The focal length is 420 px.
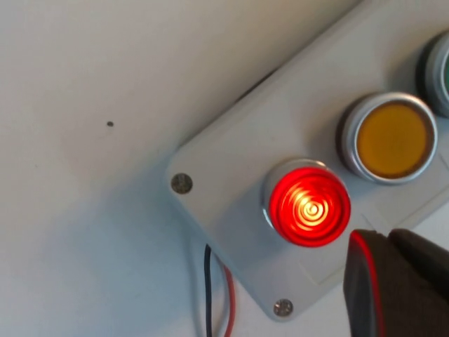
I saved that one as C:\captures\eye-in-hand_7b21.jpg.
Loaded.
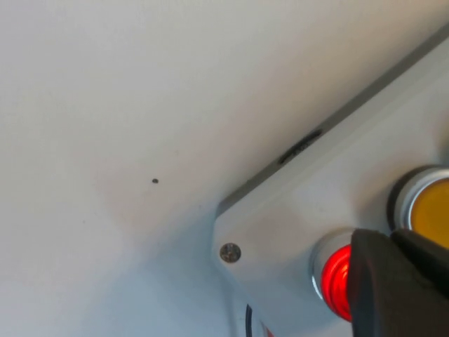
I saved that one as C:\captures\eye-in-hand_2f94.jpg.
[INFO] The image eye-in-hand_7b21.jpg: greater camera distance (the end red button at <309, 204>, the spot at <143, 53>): spot at <143, 53>
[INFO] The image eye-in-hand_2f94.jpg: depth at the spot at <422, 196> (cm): 13.2
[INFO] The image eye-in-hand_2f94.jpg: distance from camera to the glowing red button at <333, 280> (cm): 12.9
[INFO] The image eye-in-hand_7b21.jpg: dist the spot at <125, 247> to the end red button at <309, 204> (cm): 11.6
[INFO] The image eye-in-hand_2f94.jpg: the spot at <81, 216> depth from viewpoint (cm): 21.2
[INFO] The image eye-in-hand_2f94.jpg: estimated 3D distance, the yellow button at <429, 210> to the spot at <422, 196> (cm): 0.5
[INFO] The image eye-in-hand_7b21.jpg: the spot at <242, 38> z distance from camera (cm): 20.0
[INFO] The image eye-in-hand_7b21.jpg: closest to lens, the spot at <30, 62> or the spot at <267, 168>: spot at <267, 168>
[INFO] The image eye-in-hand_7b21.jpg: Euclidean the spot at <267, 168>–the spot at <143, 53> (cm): 9.4
